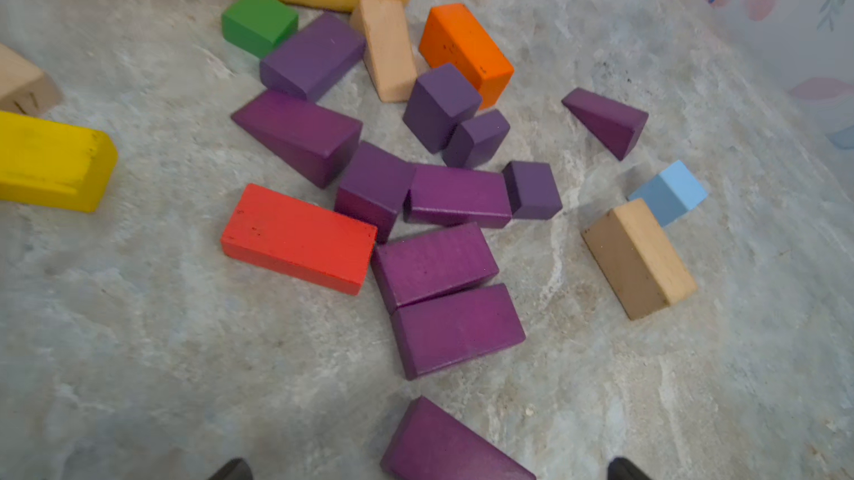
If the red block @ [283, 234] gets towed away from the middle of the image, which side goes last, left or right?
1: right
2: left
Answer:
1
In a per-half count of items, which half's total, left or right, does the red block @ [283, 234] add to?
1: left
2: right
Answer:
1
If a waterline drawn on the image rose steadily from its bottom edge, which of the red block @ [283, 234] or the purple brick @ [313, 59] would it reach last?
1: the purple brick
2: the red block
Answer:
1
To crop the red block @ [283, 234] out of the photo while keeping the purple brick @ [313, 59], which edge should you trim from: top or bottom?
1: bottom
2: top
Answer:
1
